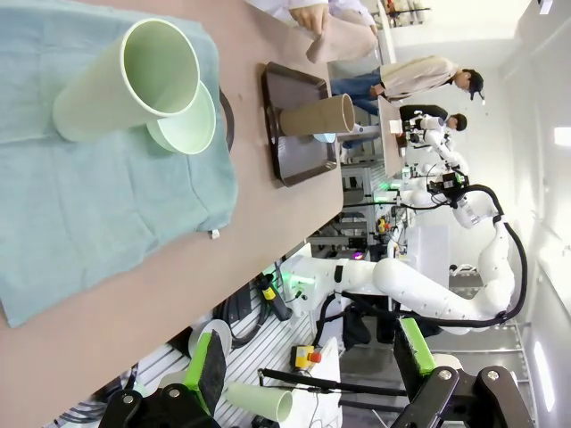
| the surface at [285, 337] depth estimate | 1.05 metres |
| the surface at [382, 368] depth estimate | 3.42 metres |
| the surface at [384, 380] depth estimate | 3.36 metres |
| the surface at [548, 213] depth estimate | 2.92 metres |
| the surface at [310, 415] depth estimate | 1.06 metres |
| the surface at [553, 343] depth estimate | 2.41 metres |
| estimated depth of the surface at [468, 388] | 0.08 metres |
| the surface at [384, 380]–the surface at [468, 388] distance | 3.92 metres |
